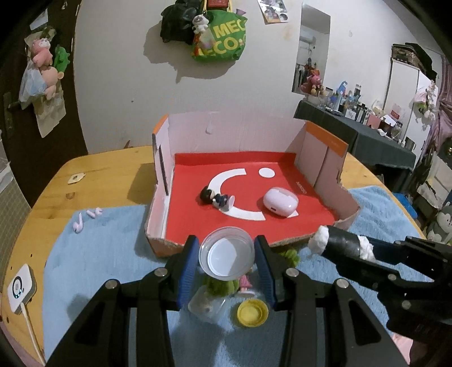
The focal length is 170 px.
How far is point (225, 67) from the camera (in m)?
0.97
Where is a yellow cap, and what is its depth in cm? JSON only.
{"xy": [251, 312], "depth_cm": 14.3}
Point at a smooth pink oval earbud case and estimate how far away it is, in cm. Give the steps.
Pixel: (280, 202)
Opposite edges: (265, 193), (296, 209)
Span in pixels = sqrt((296 - 265)^2 + (209 - 193)^2) = 35 px
True span: about 5.0 cm
Distance from the camera = focal length * true span / span in pixels = 170 * 5.0 / 35 = 24.3 cm
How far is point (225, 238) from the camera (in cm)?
13.0
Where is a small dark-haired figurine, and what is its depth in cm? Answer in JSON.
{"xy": [216, 198], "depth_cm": 25.1}
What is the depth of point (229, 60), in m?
0.88
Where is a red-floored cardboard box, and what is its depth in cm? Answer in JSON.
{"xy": [282, 169], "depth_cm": 34.7}
